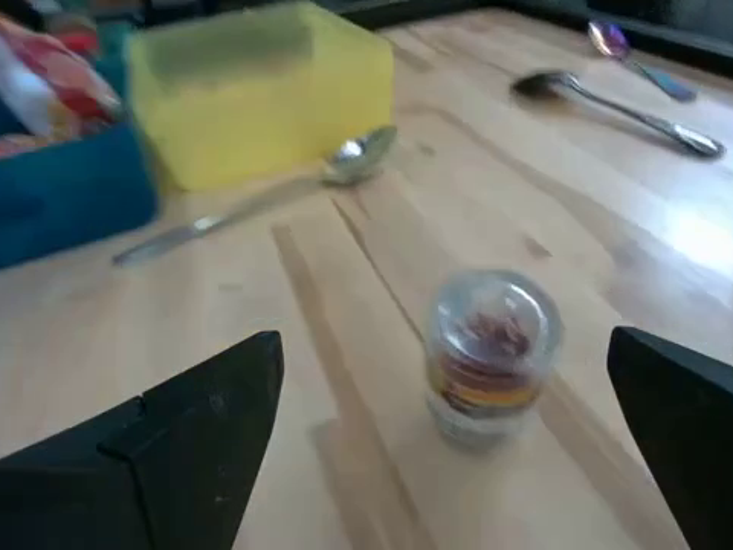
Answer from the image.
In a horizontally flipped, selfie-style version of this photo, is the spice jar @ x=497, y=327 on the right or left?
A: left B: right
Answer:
A
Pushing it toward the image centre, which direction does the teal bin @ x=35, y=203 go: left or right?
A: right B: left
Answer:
A
